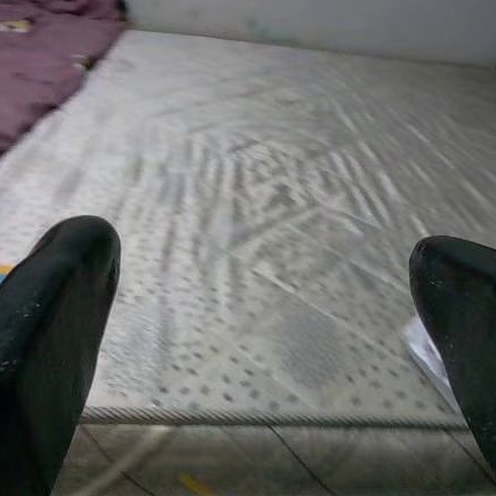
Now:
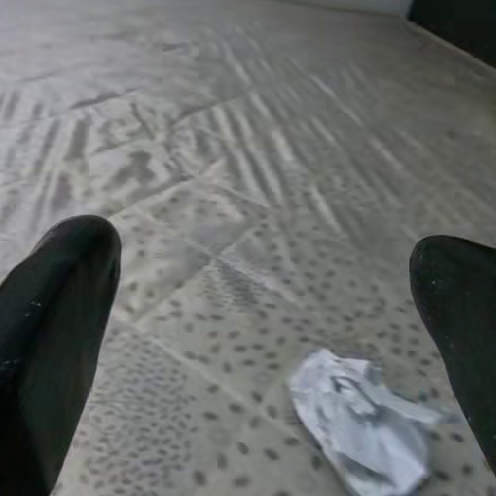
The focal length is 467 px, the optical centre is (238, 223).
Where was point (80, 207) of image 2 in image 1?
[250, 221]
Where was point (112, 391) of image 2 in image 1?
[291, 329]
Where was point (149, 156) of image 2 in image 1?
[289, 188]
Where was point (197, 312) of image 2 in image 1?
[337, 291]
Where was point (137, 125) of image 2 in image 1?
[276, 165]
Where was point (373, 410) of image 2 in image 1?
hidden
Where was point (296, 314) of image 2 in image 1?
[404, 298]
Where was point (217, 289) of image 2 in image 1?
[349, 278]
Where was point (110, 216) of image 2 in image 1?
[270, 228]
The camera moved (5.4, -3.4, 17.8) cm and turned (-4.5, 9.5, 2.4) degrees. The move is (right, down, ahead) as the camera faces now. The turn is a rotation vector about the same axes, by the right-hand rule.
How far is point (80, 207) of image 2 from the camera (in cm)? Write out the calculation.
Same point in image 1: (250, 221)
Lens distortion: small
Corrected for the turn = (250, 221) rotated by (4.5, -9.5, -2.4) degrees = (171, 185)
Shift in x = 171 − 80 = 91 px
Pixels from centre = 171 − 238 = -67 px
Depth = (focal length × move right − pixels from centre × move ahead) / shift = (467 × 5.4 − (-67) × 17.8) / 91 = (2521.8 − (-1192.6)) / 91 = 3714.4 / 91 = 40.8 cm
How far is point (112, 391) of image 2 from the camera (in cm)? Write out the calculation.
Same point in image 1: (291, 329)
Lens distortion: small
Corrected for the turn = (291, 329) rotated by (4.5, -9.5, -2.4) degrees = (217, 290)
Shift in x = 217 − 112 = 105 px
Pixels from centre = 217 − 238 = -21 px
Depth = (focal length × move right − pixels from centre × move ahead) / shift = (467 × 5.4 − (-21) × 17.8) / 105 = (2521.8 − (-373.8)) / 105 = 2895.6 / 105 = 27.6 cm
